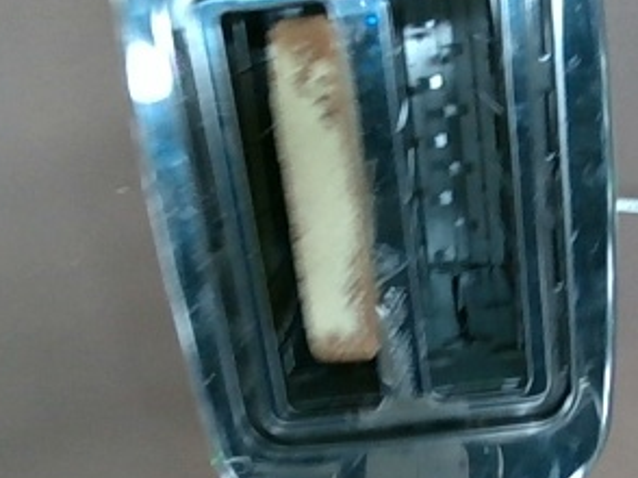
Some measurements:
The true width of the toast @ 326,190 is three centimetres.
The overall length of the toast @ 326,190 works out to twelve centimetres.
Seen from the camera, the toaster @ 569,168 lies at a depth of twenty-eight centimetres.
